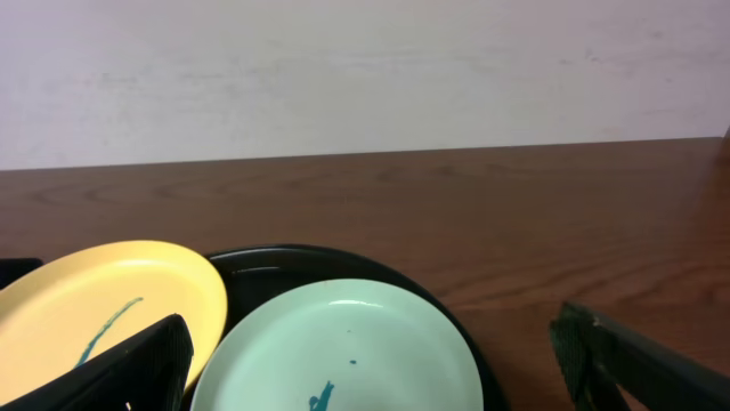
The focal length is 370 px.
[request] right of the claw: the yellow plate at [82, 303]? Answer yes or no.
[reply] no
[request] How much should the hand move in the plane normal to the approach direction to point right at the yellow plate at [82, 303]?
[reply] left by 23.6 centimetres, down by 13.3 centimetres
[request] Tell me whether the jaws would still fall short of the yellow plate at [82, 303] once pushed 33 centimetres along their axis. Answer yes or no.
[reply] no
